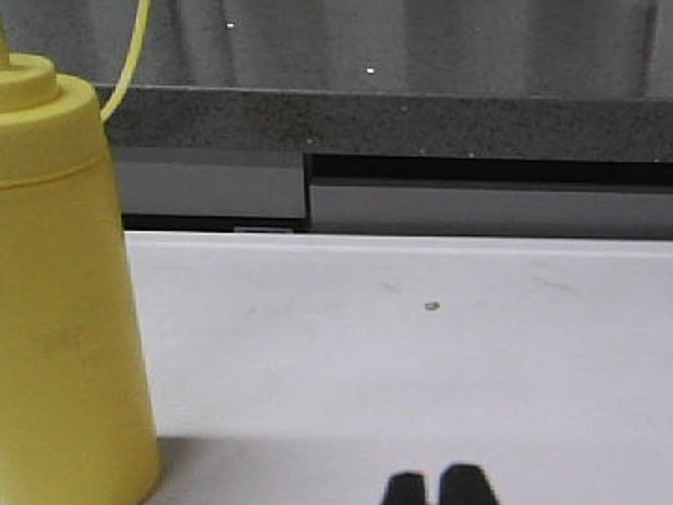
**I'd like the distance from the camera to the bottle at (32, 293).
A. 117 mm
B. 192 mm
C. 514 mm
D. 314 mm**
D

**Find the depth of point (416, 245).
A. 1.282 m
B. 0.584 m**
B

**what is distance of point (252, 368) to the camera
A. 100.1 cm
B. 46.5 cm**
B

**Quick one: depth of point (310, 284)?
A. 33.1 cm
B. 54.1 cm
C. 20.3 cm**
B

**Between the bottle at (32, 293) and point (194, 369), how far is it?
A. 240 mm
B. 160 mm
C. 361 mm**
B

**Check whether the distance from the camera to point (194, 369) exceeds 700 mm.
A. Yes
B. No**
B

